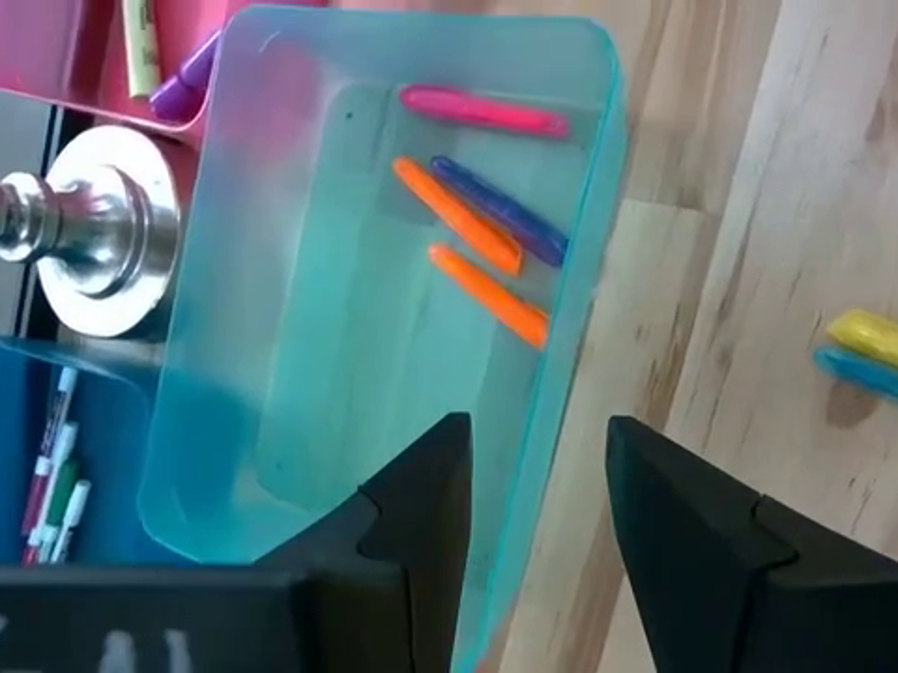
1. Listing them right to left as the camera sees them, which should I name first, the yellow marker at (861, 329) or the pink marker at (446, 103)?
the yellow marker
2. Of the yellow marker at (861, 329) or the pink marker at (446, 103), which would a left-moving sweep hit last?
the pink marker
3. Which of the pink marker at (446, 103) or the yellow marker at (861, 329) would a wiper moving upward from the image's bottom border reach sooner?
the yellow marker
